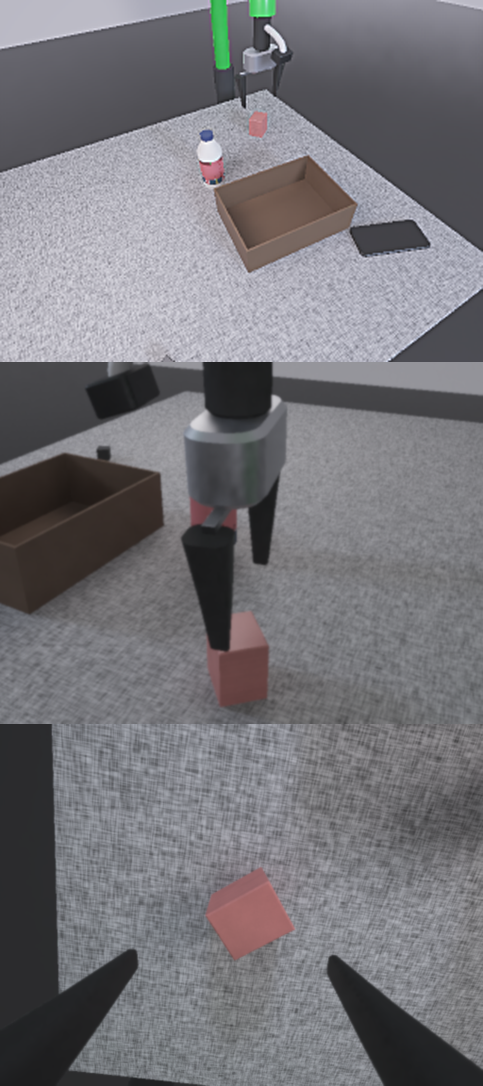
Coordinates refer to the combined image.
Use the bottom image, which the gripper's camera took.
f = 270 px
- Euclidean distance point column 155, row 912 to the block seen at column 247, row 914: 10.1 cm
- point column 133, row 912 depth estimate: 24.9 cm
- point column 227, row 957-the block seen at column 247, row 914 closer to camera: the block seen at column 247, row 914
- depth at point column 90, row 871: 23.7 cm
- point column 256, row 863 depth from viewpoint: 23.8 cm
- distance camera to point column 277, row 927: 19.5 cm
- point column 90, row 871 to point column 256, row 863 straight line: 14.4 cm
